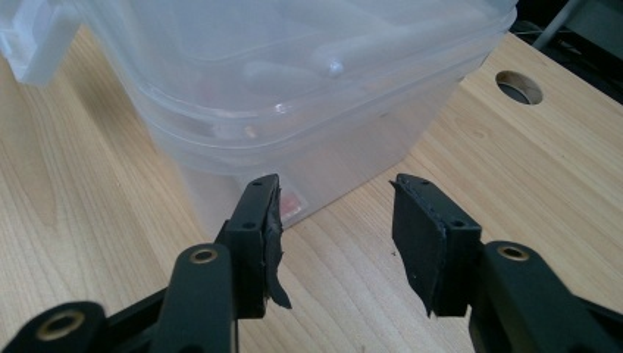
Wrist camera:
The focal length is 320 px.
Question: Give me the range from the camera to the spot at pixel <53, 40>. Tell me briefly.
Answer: It's about 0.155 metres away.

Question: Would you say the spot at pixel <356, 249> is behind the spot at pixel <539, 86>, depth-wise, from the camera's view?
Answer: Nope

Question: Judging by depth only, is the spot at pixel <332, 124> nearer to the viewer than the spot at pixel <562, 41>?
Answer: Yep

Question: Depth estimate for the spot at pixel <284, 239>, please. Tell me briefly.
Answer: I'd estimate 0.196 metres.

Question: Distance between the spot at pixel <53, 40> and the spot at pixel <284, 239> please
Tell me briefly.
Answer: About 0.157 metres, straight-line.

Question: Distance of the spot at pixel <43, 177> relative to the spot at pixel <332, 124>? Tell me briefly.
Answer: I'd say 0.186 metres.

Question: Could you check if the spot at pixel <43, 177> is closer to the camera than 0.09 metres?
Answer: Nope

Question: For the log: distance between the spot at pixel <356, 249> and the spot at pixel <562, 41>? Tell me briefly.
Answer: That's roughly 2.008 metres.

